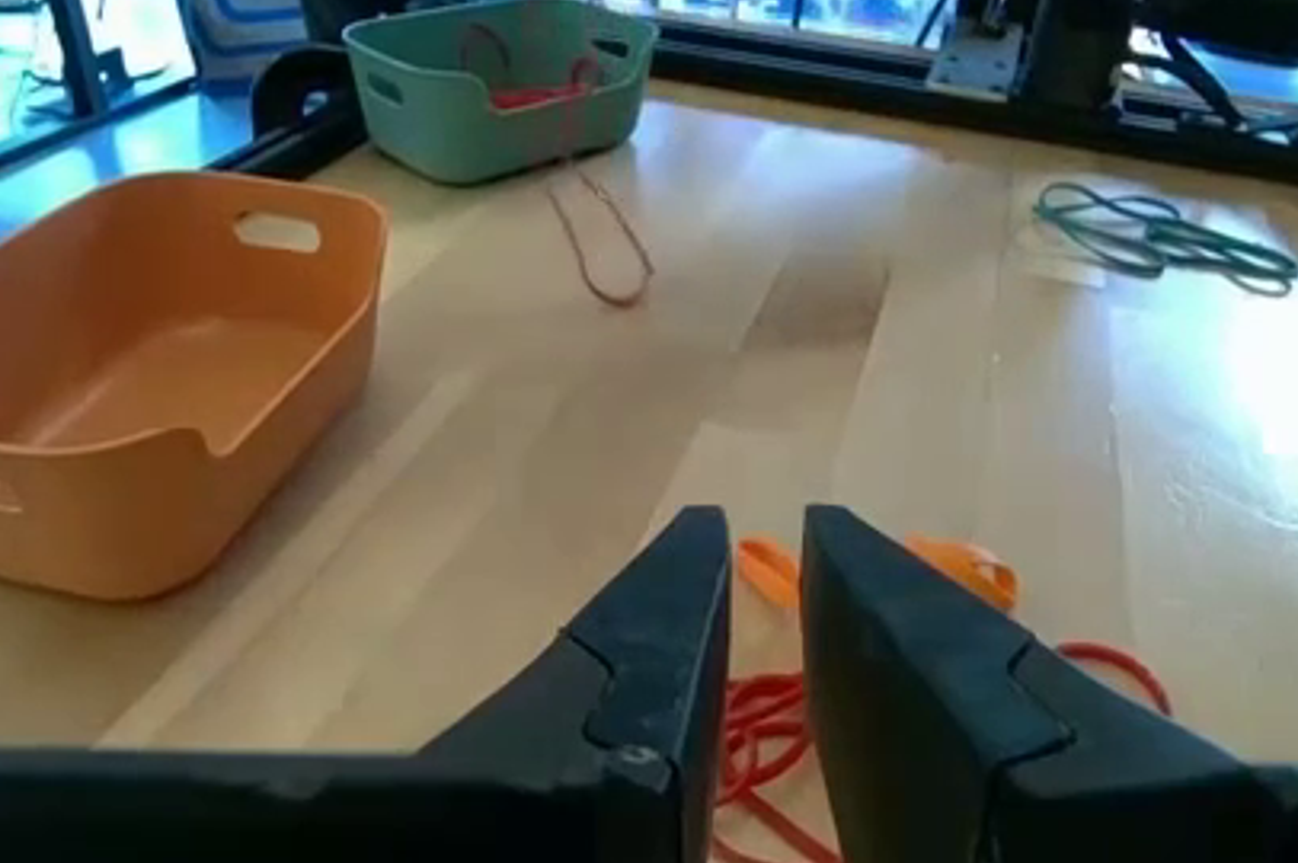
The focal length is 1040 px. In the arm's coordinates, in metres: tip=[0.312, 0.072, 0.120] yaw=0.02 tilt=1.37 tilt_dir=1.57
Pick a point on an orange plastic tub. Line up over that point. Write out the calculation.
Orange plastic tub: pixel (78, 401)
Spot straight below the gripper: below the picture
Error right in the picture: about -0.191 m
Error up in the picture: about 0.198 m
Picture right, in the arm's axes = (cos(yaw), sin(yaw)) = (cos(0.02), sin(0.02)) = (1.000, 0.020)
Picture up, in the arm's axes = (-sin(yaw), cos(yaw)) = (-0.020, 1.000)
Move = error right * picture right + error up * picture up = -0.191 * (1.000, 0.020) + 0.198 * (-0.020, 1.000) = (-0.195, 0.194) m
Target = tip + move = (0.312, 0.072) + (-0.195, 0.194) = (0.117, 0.266) m
Distance to move = sqrt((-0.195)^2 + 0.194^2) = 0.275 m
Lined up to begin with (within 0.02 m)? 0.275 >= 0.02, so no
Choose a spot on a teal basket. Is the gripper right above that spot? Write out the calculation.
Teal basket: pixel (417, 87)
Spot straight below the gripper: below the picture
Error right in the picture: about -0.119 m
Error up in the picture: about 0.400 m
Picture right, in the arm's axes = (cos(yaw), sin(yaw)) = (cos(0.02), sin(0.02)) = (1.000, 0.020)
Picture up, in the arm's axes = (-sin(yaw), cos(yaw)) = (-0.020, 1.000)
Move = error right * picture right + error up * picture up = -0.119 * (1.000, 0.020) + 0.400 * (-0.020, 1.000) = (-0.127, 0.398) m
Target = tip + move = (0.312, 0.072) + (-0.127, 0.398) = (0.185, 0.470) m
Distance to move = sqrt((-0.127)^2 + 0.398^2) = 0.418 m
Lined up (within 0.02 m)? 0.418 >= 0.02, so no
